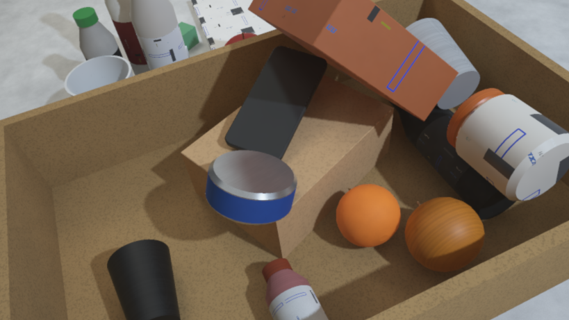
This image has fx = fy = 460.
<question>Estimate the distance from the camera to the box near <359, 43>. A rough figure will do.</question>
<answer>414 mm</answer>
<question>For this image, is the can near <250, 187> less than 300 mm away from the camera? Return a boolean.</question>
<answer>false</answer>
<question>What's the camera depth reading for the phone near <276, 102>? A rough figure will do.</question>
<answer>523 mm</answer>
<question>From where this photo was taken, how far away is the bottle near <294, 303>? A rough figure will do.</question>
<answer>424 mm</answer>
